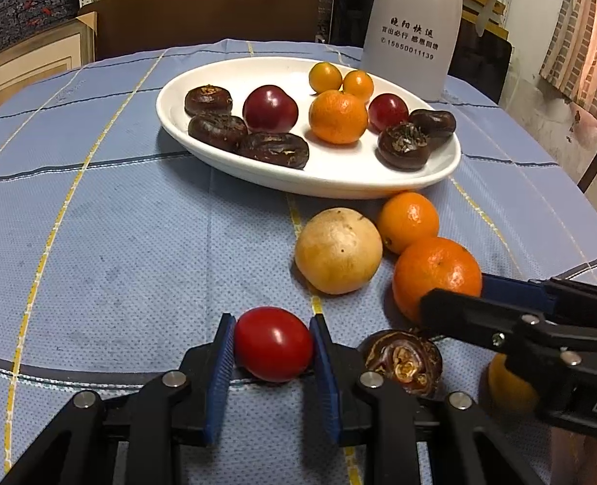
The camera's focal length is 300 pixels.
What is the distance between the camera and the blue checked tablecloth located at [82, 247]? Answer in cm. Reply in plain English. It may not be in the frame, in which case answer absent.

14.3 centimeters from the camera.

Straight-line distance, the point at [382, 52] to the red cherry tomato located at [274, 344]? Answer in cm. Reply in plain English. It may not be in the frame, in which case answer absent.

~42.7 centimeters

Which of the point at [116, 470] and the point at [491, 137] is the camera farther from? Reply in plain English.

The point at [491, 137] is deeper.

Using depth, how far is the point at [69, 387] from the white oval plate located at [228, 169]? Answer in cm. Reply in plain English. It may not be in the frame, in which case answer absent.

14.1 centimeters or so.

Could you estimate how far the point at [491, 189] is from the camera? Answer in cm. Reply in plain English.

24.7 centimeters.

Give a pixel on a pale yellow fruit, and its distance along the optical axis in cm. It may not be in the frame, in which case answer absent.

[338, 250], 13.0 centimeters

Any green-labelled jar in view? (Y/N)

N.

